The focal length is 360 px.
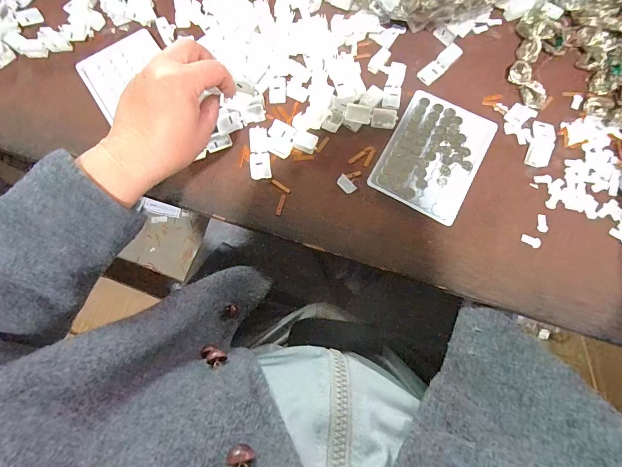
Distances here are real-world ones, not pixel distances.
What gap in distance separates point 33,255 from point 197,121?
14.9 centimetres

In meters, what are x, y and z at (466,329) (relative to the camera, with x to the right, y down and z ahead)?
(0.140, 0.085, 0.349)

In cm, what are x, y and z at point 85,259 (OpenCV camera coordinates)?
(-16.6, 1.8, 25.1)

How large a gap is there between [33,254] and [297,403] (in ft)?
0.66

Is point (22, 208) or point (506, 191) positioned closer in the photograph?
point (22, 208)

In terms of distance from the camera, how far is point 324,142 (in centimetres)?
39.3

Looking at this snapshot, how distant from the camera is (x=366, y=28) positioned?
1.365 feet

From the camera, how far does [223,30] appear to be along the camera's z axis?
0.41m

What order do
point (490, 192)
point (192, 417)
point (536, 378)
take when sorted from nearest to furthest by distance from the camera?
point (192, 417), point (536, 378), point (490, 192)

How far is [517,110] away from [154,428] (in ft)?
1.48

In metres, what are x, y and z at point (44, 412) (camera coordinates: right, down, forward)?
(-0.140, 0.093, 0.183)

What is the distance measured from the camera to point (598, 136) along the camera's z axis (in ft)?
1.34

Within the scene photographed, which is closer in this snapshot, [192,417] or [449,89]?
[192,417]

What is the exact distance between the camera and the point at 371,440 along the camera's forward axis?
22.1 cm

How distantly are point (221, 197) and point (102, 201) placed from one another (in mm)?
143

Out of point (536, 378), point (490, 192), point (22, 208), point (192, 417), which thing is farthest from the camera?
point (490, 192)

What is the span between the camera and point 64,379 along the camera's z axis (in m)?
0.20

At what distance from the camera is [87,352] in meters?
0.22

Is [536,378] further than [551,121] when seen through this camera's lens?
No

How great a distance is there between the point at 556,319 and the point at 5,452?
0.42 metres

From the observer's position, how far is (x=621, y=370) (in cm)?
80.8

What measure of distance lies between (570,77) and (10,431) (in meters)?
0.58

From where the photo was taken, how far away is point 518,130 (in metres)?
0.41
